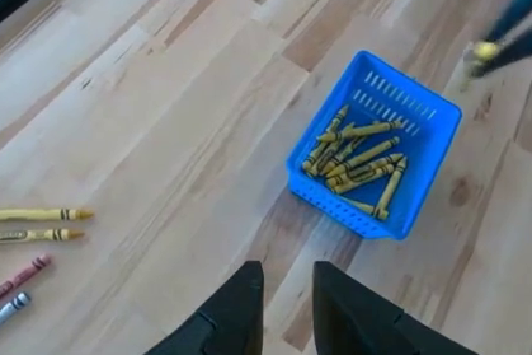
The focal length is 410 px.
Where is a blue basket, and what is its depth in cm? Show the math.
Location: (384, 97)
Edges: (334, 218), (417, 83)
Size in the image = sqrt((417 - 334)**2 + (218 - 83)**2) = 158 px
Real size ~ 15.1 cm
Depth = focal length * real size / size in the image = 410 * 15.1 / 158 = 39.2 cm
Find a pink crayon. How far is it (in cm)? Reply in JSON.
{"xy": [12, 284], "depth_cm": 31.8}
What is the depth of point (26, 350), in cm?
30.7
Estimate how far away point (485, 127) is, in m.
0.46
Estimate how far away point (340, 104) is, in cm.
41.7
